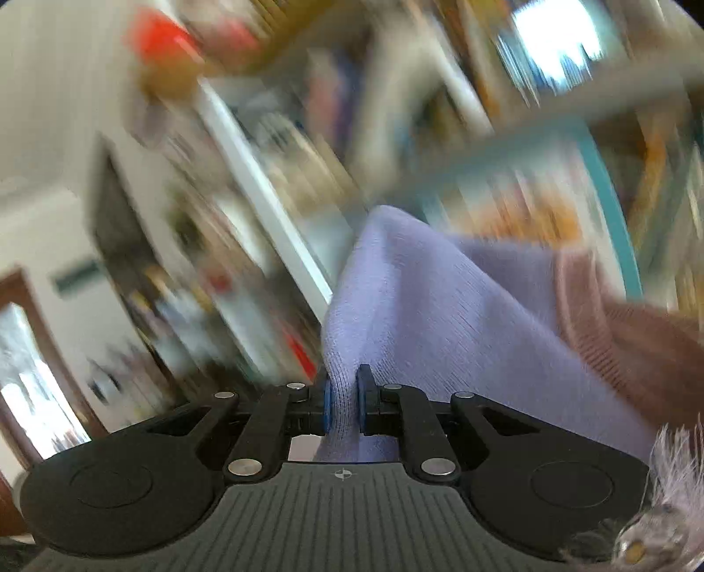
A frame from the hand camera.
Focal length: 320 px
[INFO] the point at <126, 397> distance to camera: 6.7 ft.
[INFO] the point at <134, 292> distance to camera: 6.5 ft.
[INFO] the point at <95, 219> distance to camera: 6.2 ft.
